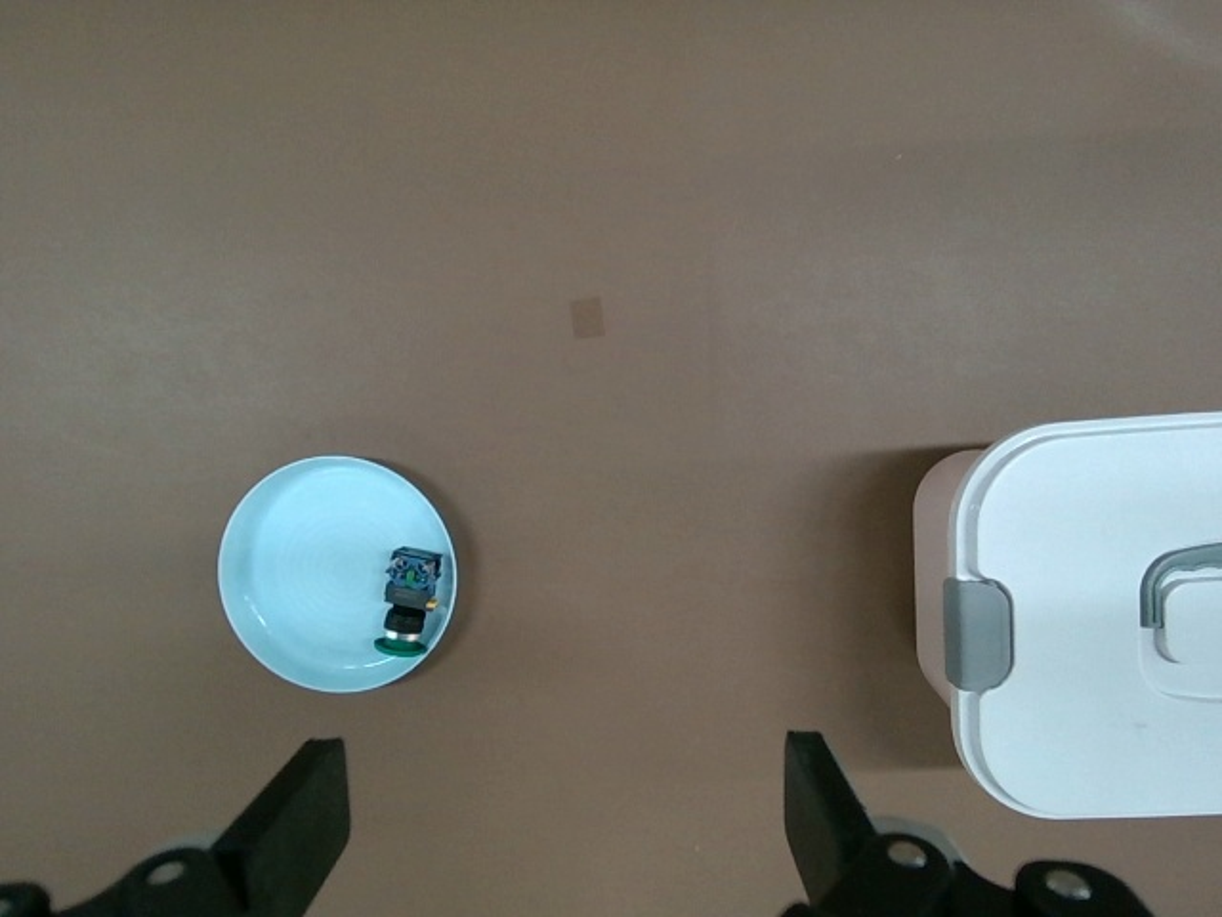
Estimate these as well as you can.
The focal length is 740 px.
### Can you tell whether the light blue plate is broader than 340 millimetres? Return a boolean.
False

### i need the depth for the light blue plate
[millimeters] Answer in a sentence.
The camera sees the light blue plate at a depth of 583 millimetres.

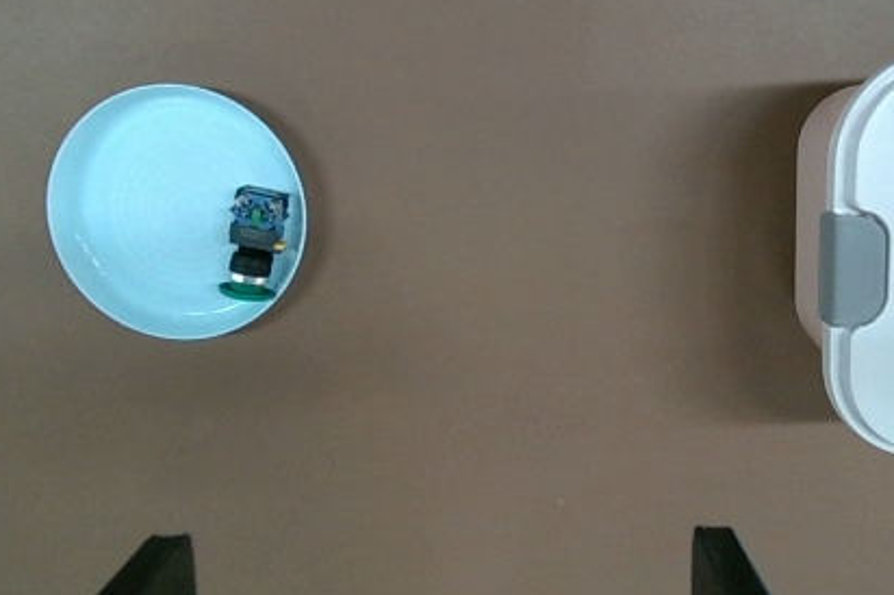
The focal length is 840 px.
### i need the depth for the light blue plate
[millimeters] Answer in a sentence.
The camera sees the light blue plate at a depth of 611 millimetres.

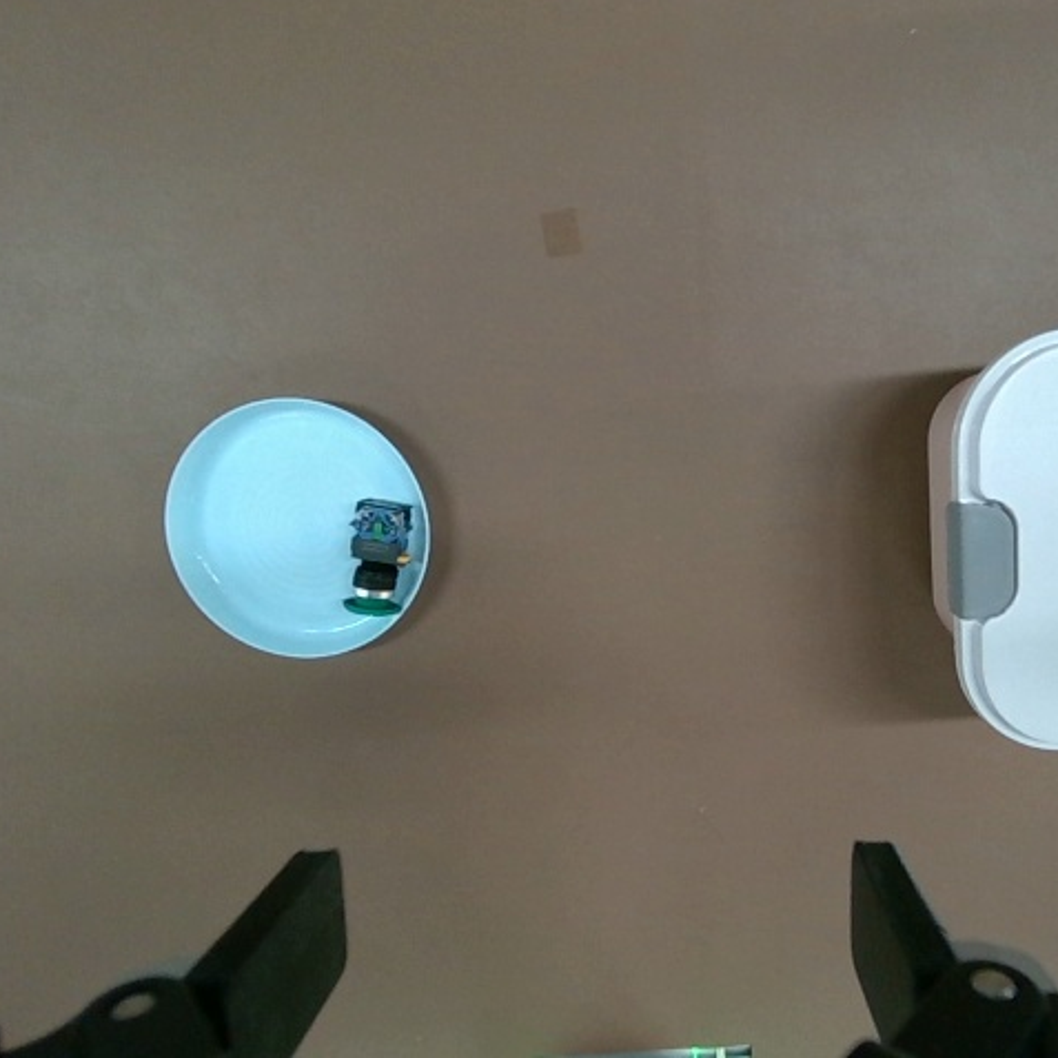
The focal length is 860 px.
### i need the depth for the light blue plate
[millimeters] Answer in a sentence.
The camera sees the light blue plate at a depth of 612 millimetres.

